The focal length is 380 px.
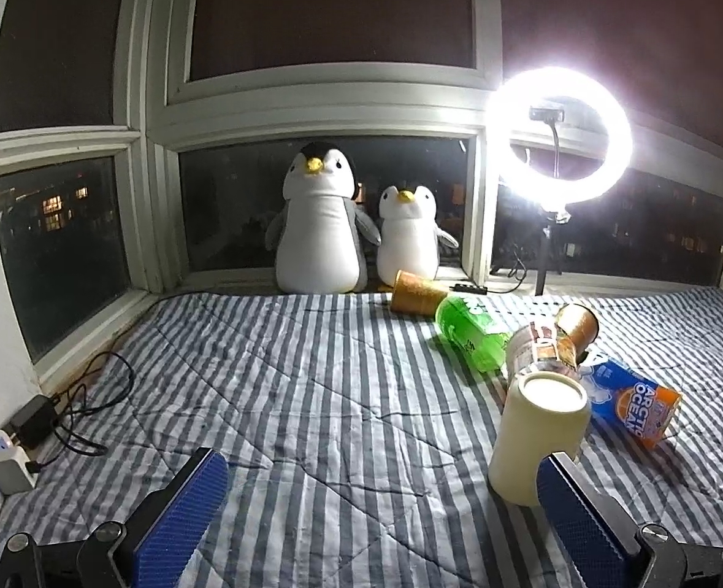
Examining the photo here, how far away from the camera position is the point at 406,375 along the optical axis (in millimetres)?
467

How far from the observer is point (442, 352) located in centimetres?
51.5

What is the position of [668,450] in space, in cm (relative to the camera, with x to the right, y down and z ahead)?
(34.5, 16.4, 29.3)

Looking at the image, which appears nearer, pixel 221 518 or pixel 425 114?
pixel 221 518

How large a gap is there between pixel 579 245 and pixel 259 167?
0.785 meters

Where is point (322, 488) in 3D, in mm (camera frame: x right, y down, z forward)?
(-36, 168, 298)

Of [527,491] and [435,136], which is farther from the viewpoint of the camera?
[435,136]

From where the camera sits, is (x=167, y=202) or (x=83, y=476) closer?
(x=83, y=476)

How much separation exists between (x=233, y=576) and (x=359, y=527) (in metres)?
0.109

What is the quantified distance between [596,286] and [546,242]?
9.02 inches

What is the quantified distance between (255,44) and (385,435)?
0.786 meters

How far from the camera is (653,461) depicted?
28.3 centimetres

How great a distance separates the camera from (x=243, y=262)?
0.881 meters

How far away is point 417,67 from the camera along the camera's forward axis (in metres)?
0.654

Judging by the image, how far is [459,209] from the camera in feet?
2.661

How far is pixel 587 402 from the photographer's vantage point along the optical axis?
249 mm

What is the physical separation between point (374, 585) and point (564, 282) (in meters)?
0.805

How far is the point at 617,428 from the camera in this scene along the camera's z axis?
34.0 cm

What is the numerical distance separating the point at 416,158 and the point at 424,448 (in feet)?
2.034

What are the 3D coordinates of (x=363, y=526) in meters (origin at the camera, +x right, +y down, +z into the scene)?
(0.000, 0.183, 0.258)

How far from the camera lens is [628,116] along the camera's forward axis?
668mm

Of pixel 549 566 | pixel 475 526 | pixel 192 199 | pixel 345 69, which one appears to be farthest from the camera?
pixel 192 199

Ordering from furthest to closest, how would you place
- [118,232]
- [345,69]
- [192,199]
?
[192,199]
[118,232]
[345,69]
